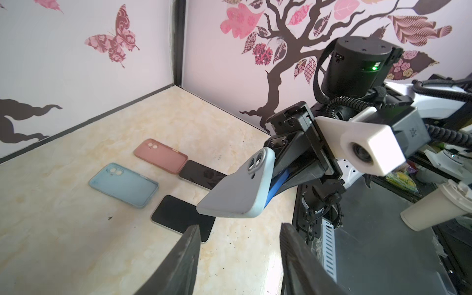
Is the pink case @ (158, 154) less than 9 centimetres in width?
Answer:
Yes
If the camera stays put, does the pink case @ (158, 154) need to go right or left to end up horizontally centred?
Answer:
Right
Must the light blue phone case @ (122, 183) go left or right to be in the horizontal centre of the picture?
Answer:
Right
